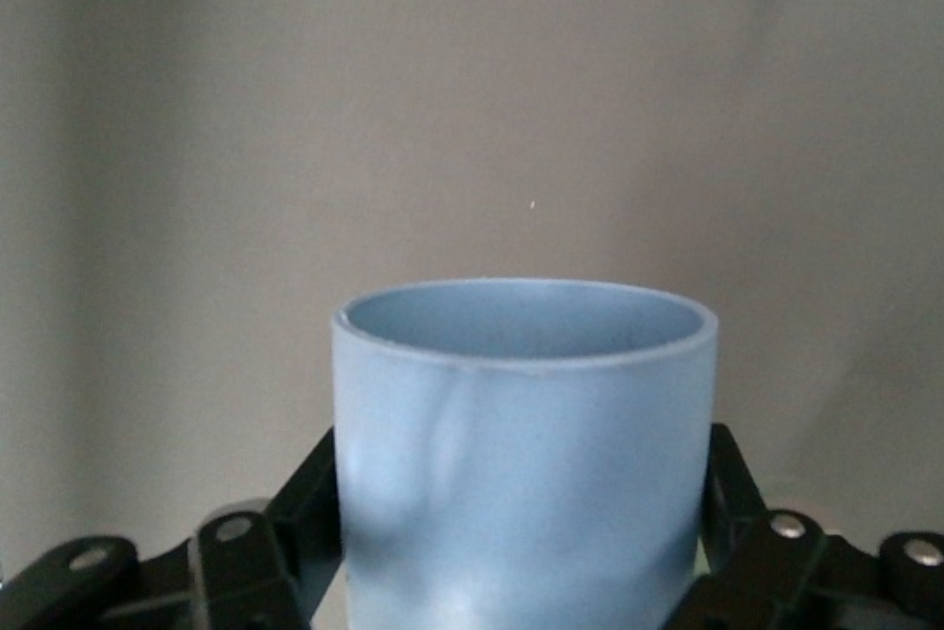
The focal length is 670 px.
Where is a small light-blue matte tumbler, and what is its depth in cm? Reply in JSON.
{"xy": [523, 419], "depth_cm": 11.1}
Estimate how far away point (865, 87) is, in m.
0.53
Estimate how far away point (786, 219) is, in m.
0.59
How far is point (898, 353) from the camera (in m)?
0.65
